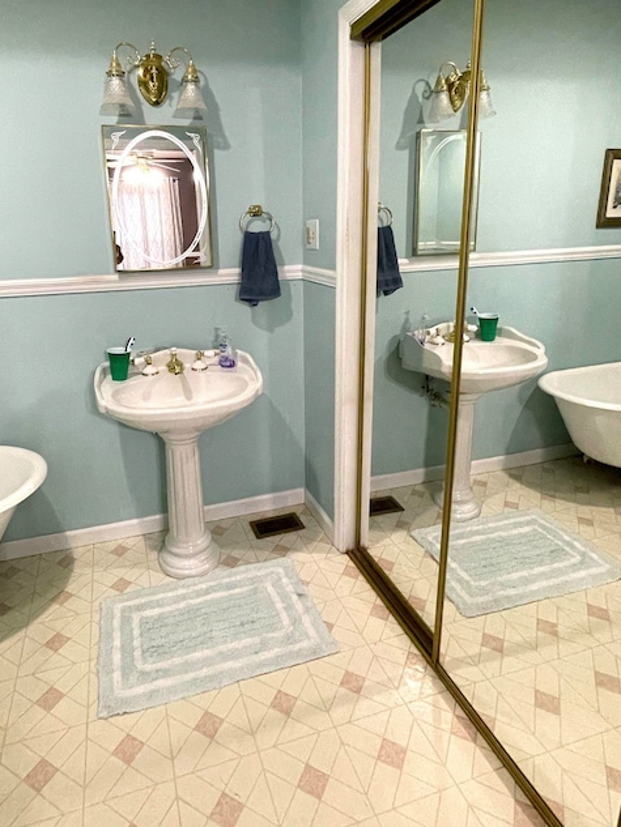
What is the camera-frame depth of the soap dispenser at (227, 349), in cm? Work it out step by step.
Opposite edges: (227, 333), (227, 369)
Actual span parallel to the image plane ≈ 15.4 cm
Span in pixels = 369 - 333 = 36 px
Focal length ≈ 500 px
Distance from the camera = focal length · actual span / span in pixels = 500 · 15.4 / 36 = 213.9 cm
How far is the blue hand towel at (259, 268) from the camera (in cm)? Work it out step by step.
Opposite edges: (256, 231), (256, 305)
Actual span parallel to the image plane ≈ 31.5 cm
Span in pixels = 305 - 231 = 74 px
Distance from the camera = focal length · actual span / span in pixels = 500 · 31.5 / 74 = 212.8 cm
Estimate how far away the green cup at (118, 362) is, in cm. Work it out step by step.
Opposite edges: (118, 346), (118, 381)
Actual span parallel to the image plane ≈ 14.1 cm
Span in pixels = 381 - 346 = 35 px
Distance from the camera = focal length · actual span / span in pixels = 500 · 14.1 / 35 = 201.4 cm
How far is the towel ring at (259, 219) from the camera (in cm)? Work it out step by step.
Opposite edges: (239, 225), (277, 225)
Actual span parallel to the image plane ≈ 16.3 cm
Span in pixels = 277 - 239 = 38 px
Distance from the camera = focal length · actual span / span in pixels = 500 · 16.3 / 38 = 214.5 cm
